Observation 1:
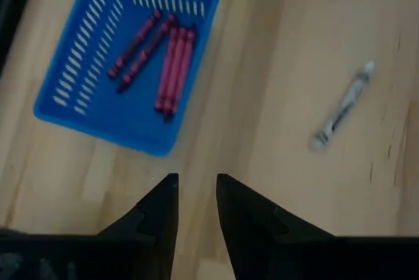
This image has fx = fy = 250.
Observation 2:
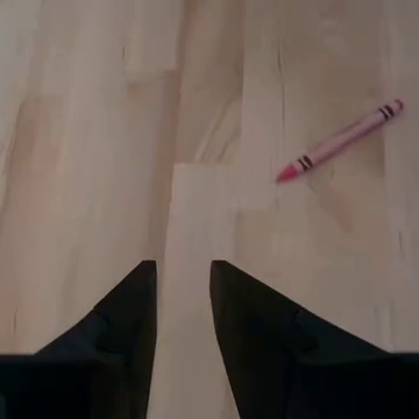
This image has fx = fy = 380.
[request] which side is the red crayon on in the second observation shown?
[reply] Right.
